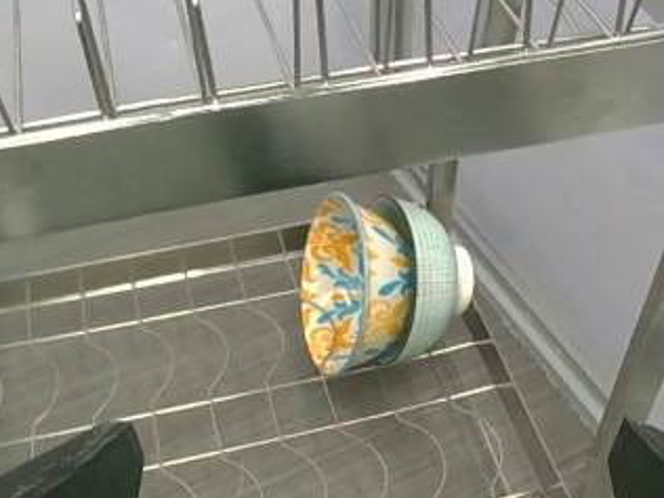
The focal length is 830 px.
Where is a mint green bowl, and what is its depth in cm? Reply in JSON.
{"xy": [444, 272], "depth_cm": 53.2}
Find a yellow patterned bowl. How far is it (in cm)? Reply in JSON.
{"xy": [356, 261], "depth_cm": 58.1}
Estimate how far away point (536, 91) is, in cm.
24.8
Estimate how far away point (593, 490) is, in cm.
49.0
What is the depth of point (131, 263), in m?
0.684
